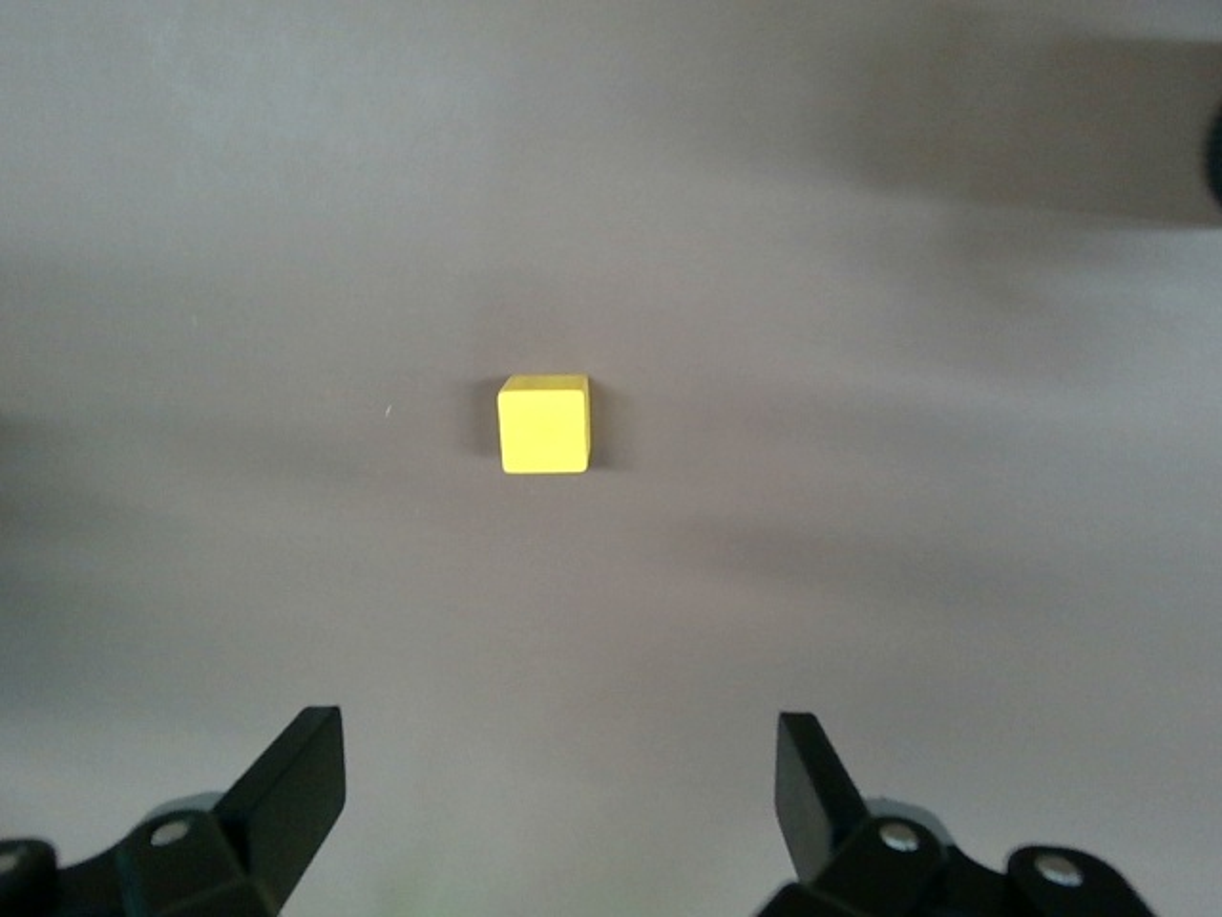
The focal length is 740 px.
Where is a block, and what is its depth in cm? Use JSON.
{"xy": [547, 421], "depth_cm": 42.2}
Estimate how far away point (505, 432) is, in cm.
42.4
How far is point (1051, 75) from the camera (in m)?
0.41
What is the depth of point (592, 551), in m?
0.50
